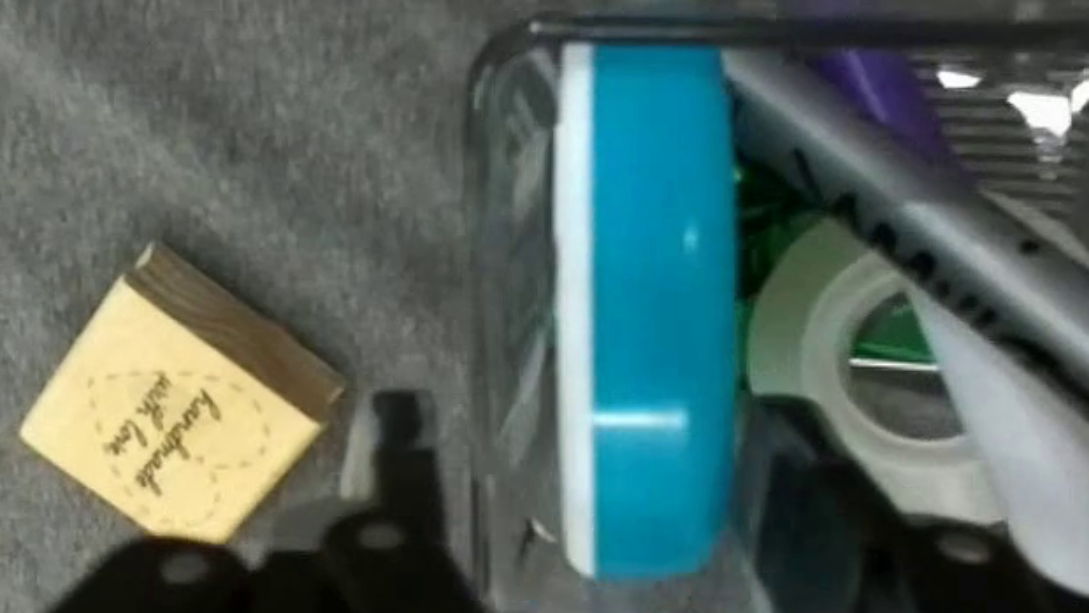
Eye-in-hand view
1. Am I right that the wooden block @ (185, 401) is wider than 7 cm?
no
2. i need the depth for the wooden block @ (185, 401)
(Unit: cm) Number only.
26.8
